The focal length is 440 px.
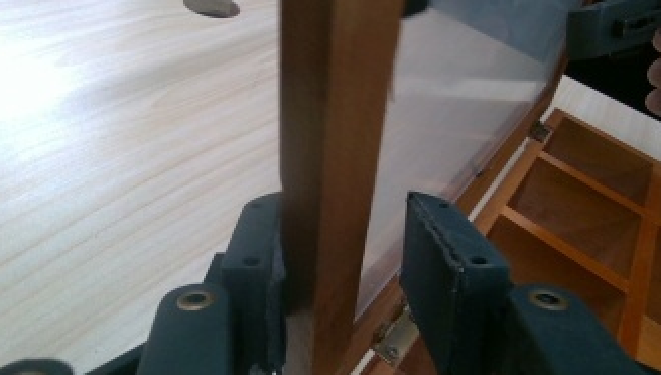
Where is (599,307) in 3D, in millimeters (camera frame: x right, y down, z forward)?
(109, 49, 182)

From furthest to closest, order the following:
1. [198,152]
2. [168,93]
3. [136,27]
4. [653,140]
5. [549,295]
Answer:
[653,140] → [136,27] → [168,93] → [198,152] → [549,295]

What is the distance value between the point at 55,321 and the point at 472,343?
0.157 metres

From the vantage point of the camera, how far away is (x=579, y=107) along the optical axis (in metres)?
0.438

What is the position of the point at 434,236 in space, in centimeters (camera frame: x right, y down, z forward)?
(2.0, 0.9, 8.4)

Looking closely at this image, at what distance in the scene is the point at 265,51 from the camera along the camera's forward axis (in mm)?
354

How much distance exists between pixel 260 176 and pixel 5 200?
12.5 cm

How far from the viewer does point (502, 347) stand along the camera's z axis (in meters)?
0.071

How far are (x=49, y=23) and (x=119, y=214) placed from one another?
0.193 meters

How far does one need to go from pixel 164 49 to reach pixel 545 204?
0.272m

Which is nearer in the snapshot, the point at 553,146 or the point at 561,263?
the point at 561,263

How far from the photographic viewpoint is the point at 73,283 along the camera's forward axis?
0.172 m

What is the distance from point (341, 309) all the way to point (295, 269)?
0.70 inches

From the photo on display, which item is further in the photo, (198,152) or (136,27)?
(136,27)

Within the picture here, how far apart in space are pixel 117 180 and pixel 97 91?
3.16 inches

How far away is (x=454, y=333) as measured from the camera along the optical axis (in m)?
0.074

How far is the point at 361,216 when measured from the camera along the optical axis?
0.076m

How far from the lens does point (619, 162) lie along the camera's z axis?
0.890ft

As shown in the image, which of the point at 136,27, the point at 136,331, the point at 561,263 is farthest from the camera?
the point at 136,27

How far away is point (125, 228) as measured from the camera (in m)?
0.197

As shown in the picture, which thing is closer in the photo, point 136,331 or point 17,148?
point 136,331

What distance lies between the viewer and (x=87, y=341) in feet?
0.515

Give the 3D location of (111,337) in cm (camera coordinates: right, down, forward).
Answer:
(-8.4, 5.8, 16.1)
